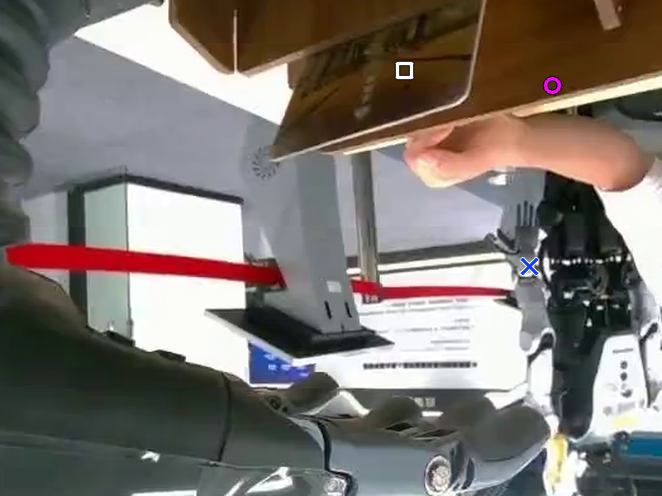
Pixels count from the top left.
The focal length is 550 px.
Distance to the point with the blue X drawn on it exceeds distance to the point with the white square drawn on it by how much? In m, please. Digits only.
1.75
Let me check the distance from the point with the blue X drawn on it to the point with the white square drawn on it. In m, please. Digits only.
1.88
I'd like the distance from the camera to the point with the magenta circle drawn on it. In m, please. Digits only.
0.14
